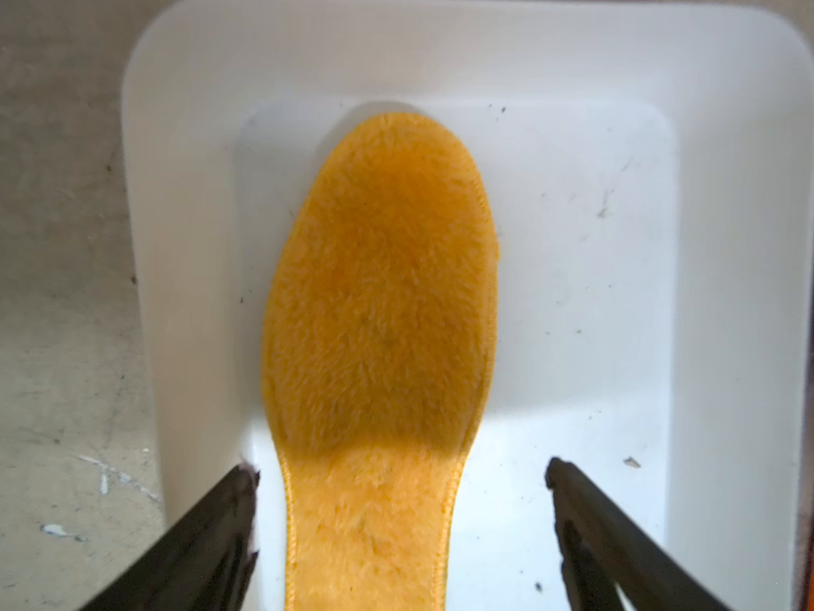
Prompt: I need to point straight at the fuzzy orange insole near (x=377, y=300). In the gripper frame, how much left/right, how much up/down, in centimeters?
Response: 1.1 centimeters left; 2.9 centimeters up

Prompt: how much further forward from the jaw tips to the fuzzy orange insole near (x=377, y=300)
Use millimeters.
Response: 42 millimeters

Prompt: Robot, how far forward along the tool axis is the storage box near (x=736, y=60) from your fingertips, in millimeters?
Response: 64 millimeters

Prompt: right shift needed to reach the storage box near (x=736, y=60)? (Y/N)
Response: Y

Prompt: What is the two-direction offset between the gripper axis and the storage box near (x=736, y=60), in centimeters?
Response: 9.9 centimeters right; 9.5 centimeters up

